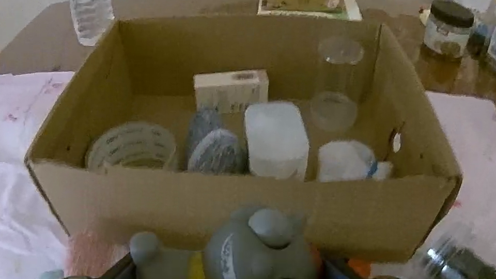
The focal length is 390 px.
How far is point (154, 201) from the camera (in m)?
0.246
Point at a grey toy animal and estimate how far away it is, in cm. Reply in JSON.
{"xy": [238, 276], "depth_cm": 12.3}
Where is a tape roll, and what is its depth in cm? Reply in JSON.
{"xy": [132, 146], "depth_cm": 36.4}
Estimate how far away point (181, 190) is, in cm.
23.3
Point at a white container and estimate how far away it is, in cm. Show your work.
Location: (277, 139)
Opposite edges: (247, 145), (308, 138)
Span in pixels = sqrt((308 - 247)**2 + (145 - 138)**2) = 61 px
Real span ~ 4.5 cm
Depth = focal length * real span / span in pixels = 390 * 4.5 / 61 = 28.8 cm
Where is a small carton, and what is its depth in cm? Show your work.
Location: (231, 90)
Opposite edges: (195, 95), (268, 89)
Span in pixels = sqrt((268 - 195)**2 + (95 - 89)**2) = 73 px
Real span ~ 7.8 cm
Depth = focal length * real span / span in pixels = 390 * 7.8 / 73 = 41.7 cm
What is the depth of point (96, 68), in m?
0.339
